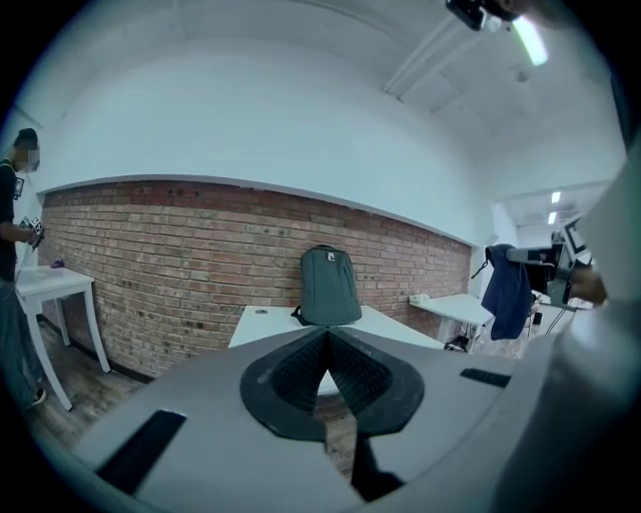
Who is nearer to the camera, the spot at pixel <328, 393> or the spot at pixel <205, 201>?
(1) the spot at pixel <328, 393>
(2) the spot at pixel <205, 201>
(1) the spot at pixel <328, 393>
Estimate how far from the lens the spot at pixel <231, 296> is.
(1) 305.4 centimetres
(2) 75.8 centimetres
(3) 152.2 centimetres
(2) 75.8 centimetres
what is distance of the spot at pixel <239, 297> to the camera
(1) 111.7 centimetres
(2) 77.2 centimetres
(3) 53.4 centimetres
(2) 77.2 centimetres
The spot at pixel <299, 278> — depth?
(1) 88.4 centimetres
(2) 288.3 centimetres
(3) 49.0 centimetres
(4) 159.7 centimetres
(1) 88.4 centimetres
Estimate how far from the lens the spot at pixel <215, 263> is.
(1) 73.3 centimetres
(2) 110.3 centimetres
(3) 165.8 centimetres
(1) 73.3 centimetres
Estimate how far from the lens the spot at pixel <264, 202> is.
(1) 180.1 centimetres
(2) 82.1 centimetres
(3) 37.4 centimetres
(2) 82.1 centimetres
